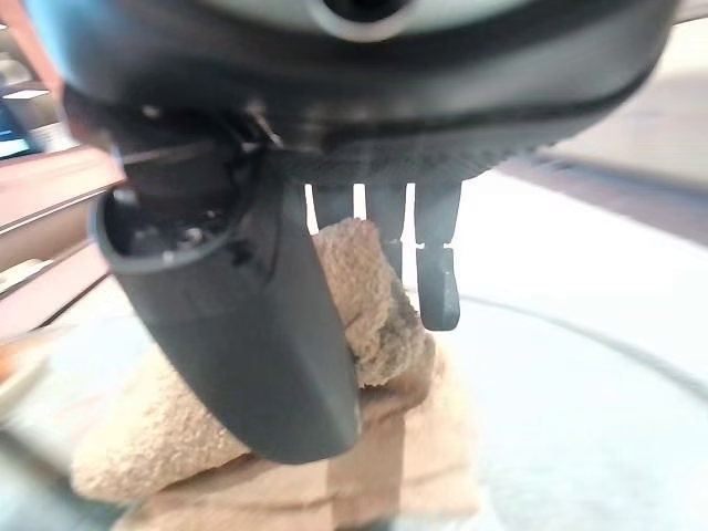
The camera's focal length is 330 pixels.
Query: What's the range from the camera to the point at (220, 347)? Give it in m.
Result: 0.059 m
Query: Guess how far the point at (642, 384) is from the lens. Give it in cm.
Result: 15.2 cm
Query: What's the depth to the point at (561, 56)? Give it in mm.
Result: 47 mm
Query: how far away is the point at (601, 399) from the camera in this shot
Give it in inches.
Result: 5.8 in
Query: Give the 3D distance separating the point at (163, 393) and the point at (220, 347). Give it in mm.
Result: 75 mm
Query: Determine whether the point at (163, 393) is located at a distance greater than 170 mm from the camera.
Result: no
